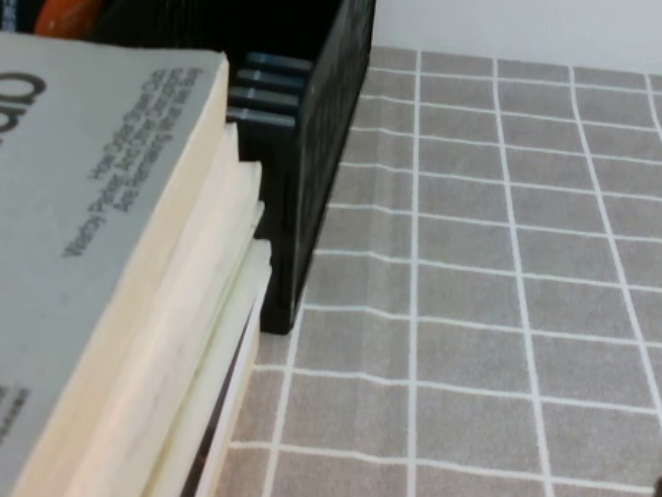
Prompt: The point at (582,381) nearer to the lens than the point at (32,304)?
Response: no

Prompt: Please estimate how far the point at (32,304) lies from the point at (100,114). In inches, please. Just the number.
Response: 3.0

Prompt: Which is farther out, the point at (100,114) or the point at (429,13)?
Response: point at (429,13)

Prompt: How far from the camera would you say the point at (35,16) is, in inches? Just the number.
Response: 15.2

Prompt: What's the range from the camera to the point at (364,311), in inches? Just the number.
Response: 14.5

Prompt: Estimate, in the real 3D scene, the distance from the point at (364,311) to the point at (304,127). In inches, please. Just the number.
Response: 3.6

